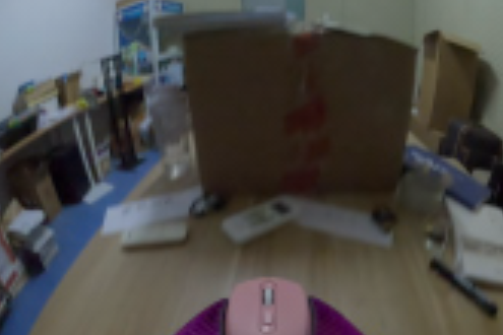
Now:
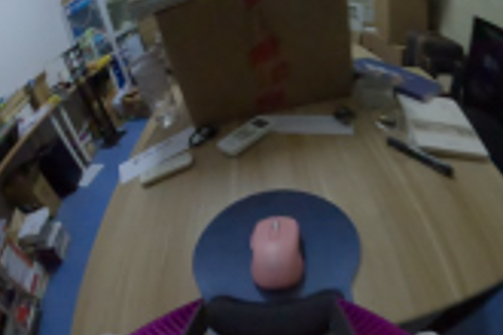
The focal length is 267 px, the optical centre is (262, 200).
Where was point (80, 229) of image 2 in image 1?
[71, 245]
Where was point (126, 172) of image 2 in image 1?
[111, 220]
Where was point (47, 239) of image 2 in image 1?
[34, 243]
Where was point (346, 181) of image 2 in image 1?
[373, 315]
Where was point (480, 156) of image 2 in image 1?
out of view
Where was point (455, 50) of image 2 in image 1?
[495, 143]
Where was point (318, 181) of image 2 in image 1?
[338, 308]
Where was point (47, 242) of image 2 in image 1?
[33, 246]
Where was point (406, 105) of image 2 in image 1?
[455, 214]
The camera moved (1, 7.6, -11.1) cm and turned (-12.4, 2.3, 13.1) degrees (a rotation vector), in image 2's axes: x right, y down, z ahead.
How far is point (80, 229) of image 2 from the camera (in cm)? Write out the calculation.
In image 1: (71, 245)
Lens distortion: too large to triangulate
Depth by eye ≈ 156.3 cm
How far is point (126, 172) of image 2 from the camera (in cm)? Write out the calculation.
In image 1: (111, 220)
Lens distortion: too large to triangulate
Depth by eye ≈ 58.1 cm
